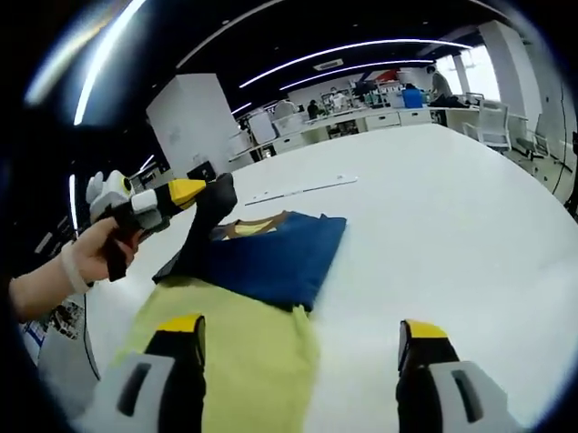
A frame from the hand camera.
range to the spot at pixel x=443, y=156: 333 mm
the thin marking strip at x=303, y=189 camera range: 433 mm
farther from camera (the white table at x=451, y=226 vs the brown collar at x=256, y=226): The brown collar
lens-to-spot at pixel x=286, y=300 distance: 174 mm
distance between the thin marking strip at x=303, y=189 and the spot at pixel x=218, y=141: 2827 mm
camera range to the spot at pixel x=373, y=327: 123 mm
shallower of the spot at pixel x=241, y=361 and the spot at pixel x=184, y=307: The spot at pixel x=241, y=361
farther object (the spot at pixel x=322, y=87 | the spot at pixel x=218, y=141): The spot at pixel x=322, y=87
